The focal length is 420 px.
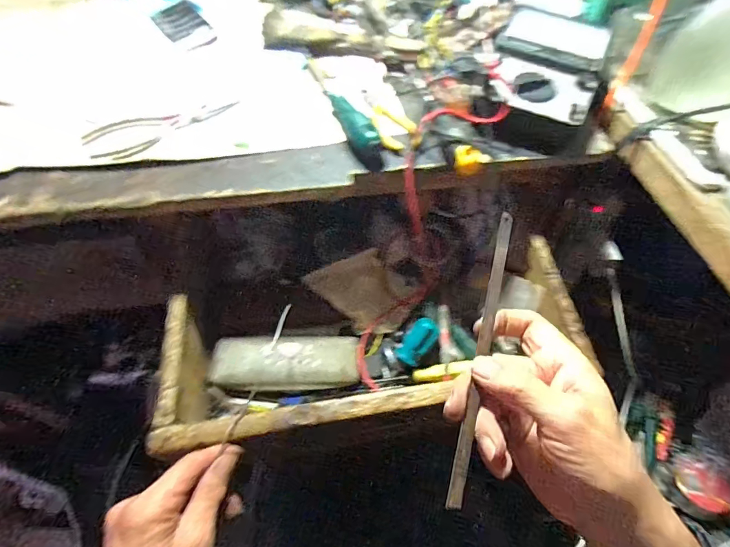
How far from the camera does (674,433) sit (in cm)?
59.3

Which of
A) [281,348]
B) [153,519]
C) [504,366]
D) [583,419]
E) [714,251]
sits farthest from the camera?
[281,348]

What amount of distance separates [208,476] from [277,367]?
13.1 centimetres

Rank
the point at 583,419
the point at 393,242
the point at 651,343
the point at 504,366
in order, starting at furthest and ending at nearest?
the point at 651,343 > the point at 393,242 > the point at 504,366 > the point at 583,419

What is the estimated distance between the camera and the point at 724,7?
1.197 ft

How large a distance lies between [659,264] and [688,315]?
0.085 meters

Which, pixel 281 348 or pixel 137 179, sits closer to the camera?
pixel 137 179

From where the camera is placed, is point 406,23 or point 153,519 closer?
point 153,519

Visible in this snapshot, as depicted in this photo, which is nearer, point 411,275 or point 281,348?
point 281,348

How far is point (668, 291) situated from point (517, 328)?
1.581ft

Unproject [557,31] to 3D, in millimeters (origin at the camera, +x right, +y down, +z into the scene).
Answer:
(215, -271, 452)

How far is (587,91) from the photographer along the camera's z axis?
398 mm

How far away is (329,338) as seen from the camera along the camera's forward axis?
1.560ft

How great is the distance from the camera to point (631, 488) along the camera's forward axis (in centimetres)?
21.4

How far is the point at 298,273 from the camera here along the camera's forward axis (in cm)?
48.8

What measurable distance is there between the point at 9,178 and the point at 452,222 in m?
0.447

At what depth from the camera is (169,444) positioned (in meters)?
0.353

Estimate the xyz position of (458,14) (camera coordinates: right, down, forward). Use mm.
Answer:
(123, -339, 537)

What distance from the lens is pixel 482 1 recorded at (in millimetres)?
534

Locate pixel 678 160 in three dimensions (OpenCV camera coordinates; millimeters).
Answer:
(305, -110, 385)

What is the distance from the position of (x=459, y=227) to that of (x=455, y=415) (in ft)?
1.043

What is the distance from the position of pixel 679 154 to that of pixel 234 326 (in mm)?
488

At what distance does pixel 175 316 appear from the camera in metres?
0.409
